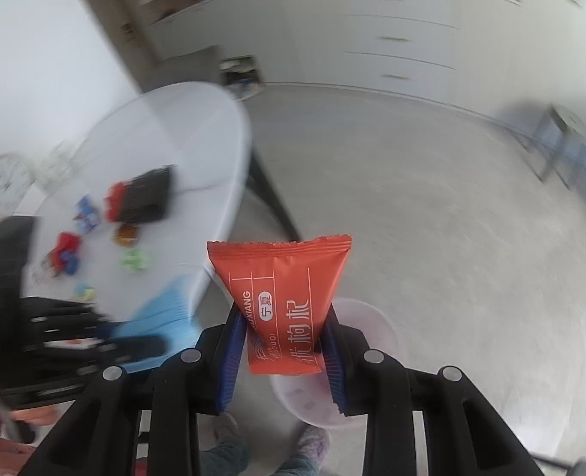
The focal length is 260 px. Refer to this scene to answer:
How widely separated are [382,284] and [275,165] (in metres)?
0.920

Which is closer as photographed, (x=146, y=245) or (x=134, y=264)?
(x=134, y=264)

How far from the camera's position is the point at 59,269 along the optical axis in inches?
15.06

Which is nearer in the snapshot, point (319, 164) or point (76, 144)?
point (76, 144)

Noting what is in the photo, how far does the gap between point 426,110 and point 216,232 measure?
1806 millimetres

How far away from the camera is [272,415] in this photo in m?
0.838

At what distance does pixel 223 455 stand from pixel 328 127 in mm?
1800

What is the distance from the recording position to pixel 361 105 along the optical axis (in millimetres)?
1682

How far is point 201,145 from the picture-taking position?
48.7 centimetres

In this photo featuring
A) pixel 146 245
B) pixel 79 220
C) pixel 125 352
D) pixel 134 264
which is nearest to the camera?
pixel 125 352

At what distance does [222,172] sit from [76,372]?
37.9 centimetres

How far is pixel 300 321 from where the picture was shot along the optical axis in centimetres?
9.4

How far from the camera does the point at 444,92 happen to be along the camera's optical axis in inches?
55.64

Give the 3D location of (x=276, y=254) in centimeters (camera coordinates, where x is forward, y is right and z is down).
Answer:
(9.3, -0.6, 0.6)

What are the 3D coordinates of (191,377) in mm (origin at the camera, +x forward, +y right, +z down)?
(64, -29, 40)

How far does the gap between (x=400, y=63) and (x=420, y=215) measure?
1117 mm

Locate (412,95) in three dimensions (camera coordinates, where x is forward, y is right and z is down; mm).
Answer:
(1581, 874, -1032)

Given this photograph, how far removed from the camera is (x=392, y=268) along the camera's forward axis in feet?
3.437

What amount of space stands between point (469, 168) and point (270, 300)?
1.562 metres

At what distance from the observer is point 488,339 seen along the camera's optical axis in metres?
0.786

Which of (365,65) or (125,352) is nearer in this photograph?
(125,352)

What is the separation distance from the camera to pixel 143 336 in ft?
0.484

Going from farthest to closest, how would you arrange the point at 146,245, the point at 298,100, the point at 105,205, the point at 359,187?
the point at 298,100, the point at 359,187, the point at 105,205, the point at 146,245
